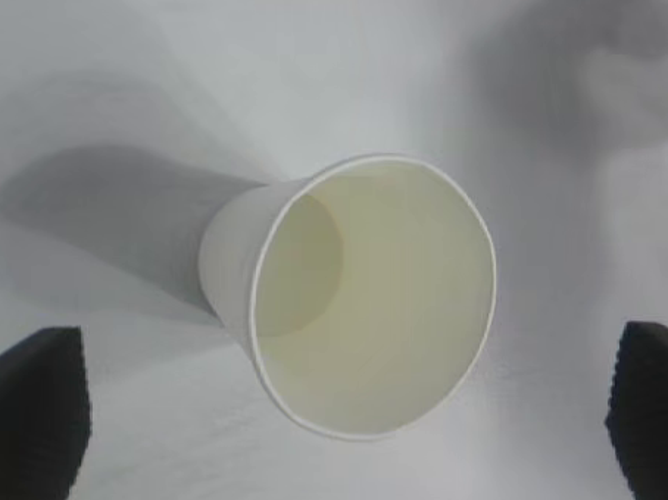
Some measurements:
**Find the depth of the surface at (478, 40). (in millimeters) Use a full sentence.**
The depth of the surface at (478, 40) is 274 millimeters.

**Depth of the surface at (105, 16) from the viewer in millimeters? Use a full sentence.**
The surface at (105, 16) has a depth from the camera of 217 millimeters.

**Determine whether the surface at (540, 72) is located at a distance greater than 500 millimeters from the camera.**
nope

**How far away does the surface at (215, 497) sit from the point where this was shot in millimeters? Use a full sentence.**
The camera is separated from the surface at (215, 497) by 245 millimeters.

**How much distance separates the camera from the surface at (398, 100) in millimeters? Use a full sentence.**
The estimated depth of the surface at (398, 100) from the camera is 261 millimeters.

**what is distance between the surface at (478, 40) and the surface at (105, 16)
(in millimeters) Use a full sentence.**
The actual distance between the surface at (478, 40) and the surface at (105, 16) is close to 132 millimeters.

